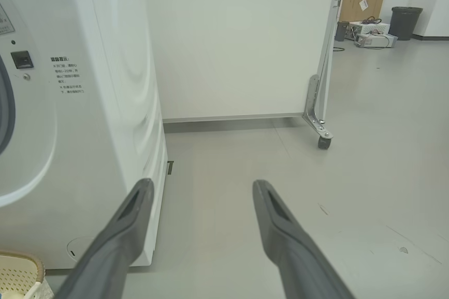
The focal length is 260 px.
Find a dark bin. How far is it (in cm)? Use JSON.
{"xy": [403, 21], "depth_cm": 234.6}
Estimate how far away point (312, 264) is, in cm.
6.8
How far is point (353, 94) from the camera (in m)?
1.336
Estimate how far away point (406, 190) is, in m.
0.732
